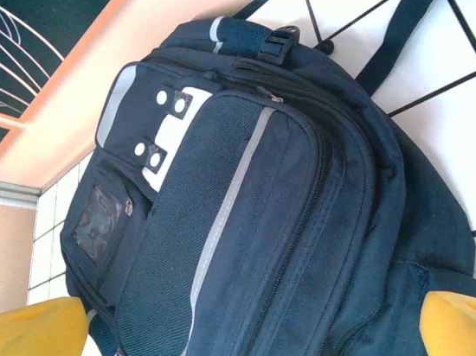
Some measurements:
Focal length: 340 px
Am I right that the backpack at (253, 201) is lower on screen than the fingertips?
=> No.
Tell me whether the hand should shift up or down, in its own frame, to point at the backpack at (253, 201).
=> In the end effector's frame, pointing straight at the backpack at (253, 201) requires the gripper to move down.
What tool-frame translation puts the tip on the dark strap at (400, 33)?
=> 0.117 meters to the right, 0.063 meters up and 0.218 meters forward, relative to the hand.
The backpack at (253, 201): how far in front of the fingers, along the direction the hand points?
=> Looks like 0.127 meters.
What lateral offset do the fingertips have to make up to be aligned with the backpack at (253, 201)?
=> Probably 0.004 meters to the right.
